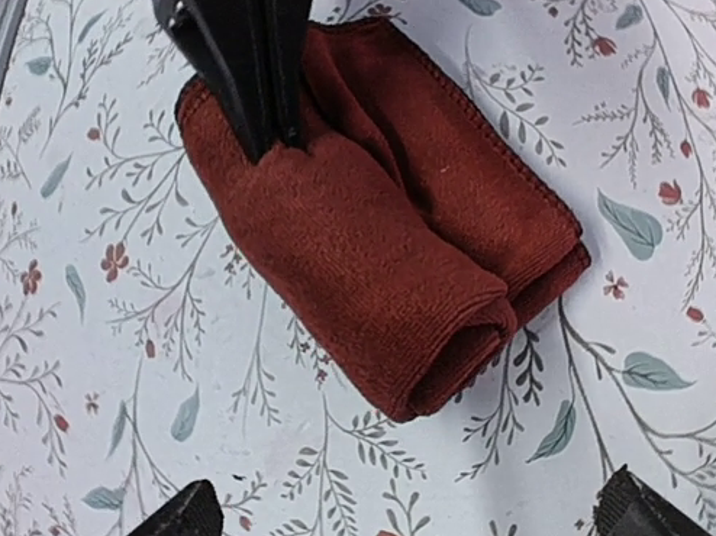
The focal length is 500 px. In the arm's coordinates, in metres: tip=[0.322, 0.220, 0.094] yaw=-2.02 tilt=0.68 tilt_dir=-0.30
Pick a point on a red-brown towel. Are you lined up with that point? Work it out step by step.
Red-brown towel: pixel (380, 91)
Where the gripper would land if it went straight down: (437, 446)
Error right in the picture ≈ -0.017 m
Error up in the picture ≈ 0.144 m
Picture right, in the arm's axes = (cos(yaw), sin(yaw)) = (cos(-2.02), sin(-2.02)) = (-0.434, -0.901)
Picture up, in the arm's axes = (-sin(yaw), cos(yaw)) = (0.901, -0.434)
Move = error right × picture right + error up × picture up = -0.017 × (-0.434, -0.901) + 0.144 × (0.901, -0.434) = (0.137, -0.047) m
New position = tip + move = (0.322, 0.220) + (0.137, -0.047) = (0.459, 0.173) m
Distance to move = √(0.137² + (-0.047)²) = 0.145 m
Lined up (within 0.02 m)? 0.145 ≥ 0.02, so no
